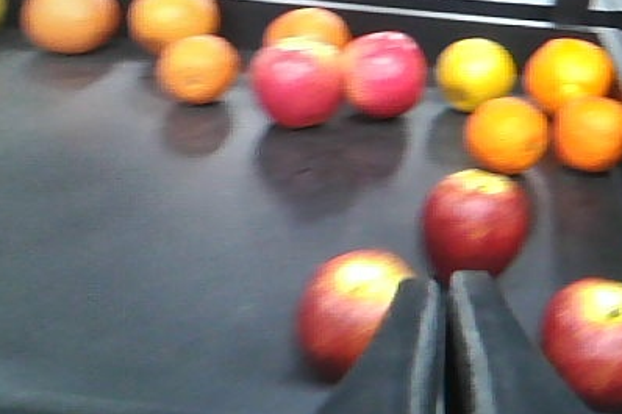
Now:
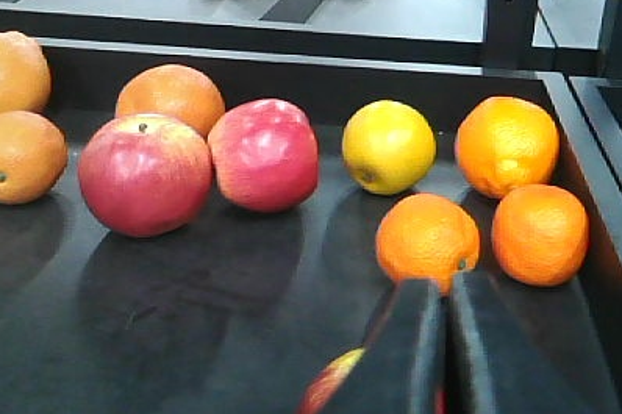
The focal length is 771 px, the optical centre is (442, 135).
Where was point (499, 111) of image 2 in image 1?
[564, 47]
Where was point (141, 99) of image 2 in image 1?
[289, 30]
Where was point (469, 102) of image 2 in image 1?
[539, 43]
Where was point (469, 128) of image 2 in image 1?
[539, 61]
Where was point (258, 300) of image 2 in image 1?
[381, 169]
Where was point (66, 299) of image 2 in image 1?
[246, 159]
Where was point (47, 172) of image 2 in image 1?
[224, 80]
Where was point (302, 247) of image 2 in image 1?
[409, 140]
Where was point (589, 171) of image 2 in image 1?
out of view
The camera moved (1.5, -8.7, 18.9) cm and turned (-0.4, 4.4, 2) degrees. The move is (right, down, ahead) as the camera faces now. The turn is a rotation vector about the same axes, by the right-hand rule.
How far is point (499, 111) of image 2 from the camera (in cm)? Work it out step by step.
Same point in image 1: (564, 47)
Lens distortion: small
With the camera's turn undone = (564, 47) rotated by (0.4, -4.4, -2) degrees = (501, 39)
Disparity in y = 39 - 111 = -72 px
Pixels from centre = 39 - 135 = -96 px
Depth = (focal length · move down - pixels from centre · move ahead) / disparity = (771 · (-8.7) - (-96) · 18.9) / (-72) = (-6707.7 - (-1814.4)) / (-72) = -4893.3 / (-72) = 68.0 cm
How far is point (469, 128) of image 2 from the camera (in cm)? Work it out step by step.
Same point in image 1: (539, 61)
Lens distortion: small
With the camera's turn undone = (539, 61) rotated by (0.4, -4.4, -2) degrees = (477, 54)
Disparity in y = 54 - 128 = -74 px
Pixels from centre = 54 - 135 = -81 px
Depth = (focal length · move down - pixels from centre · move ahead) / disparity = (771 · (-8.7) - (-81) · 18.9) / (-74) = (-6707.7 - (-1530.9)) / (-74) = -5176.8 / (-74) = 70.0 cm
